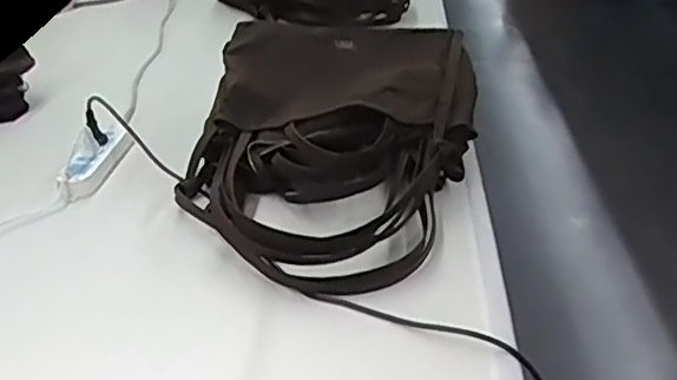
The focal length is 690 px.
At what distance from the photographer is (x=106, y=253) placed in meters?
0.825

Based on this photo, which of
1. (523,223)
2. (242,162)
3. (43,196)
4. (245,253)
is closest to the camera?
(245,253)

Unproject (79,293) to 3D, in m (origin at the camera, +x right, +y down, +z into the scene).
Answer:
(-0.285, 0.114, 0.759)

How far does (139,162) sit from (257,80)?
21.1 cm

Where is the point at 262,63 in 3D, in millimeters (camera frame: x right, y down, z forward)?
(-114, -190, 1034)

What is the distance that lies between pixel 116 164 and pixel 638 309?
1.417 meters

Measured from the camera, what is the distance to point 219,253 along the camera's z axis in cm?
83.1

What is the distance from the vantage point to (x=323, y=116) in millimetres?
944

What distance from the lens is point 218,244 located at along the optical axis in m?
0.838

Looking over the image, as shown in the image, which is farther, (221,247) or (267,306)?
(221,247)

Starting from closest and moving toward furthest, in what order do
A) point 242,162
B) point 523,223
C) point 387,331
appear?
1. point 387,331
2. point 242,162
3. point 523,223

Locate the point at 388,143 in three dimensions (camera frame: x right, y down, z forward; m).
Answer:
(0.067, -0.062, 0.914)

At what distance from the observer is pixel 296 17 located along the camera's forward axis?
1513 mm

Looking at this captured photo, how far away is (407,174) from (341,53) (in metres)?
0.260

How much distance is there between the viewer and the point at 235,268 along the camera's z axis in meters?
0.806

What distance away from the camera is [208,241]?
842 millimetres

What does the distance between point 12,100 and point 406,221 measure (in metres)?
0.736

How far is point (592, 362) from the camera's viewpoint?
1744 mm

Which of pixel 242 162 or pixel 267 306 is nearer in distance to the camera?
pixel 267 306

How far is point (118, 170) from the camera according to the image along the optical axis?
39.48 inches

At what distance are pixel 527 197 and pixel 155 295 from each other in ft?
4.782

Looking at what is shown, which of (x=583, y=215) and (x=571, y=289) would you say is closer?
(x=571, y=289)

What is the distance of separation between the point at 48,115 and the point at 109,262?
0.496m
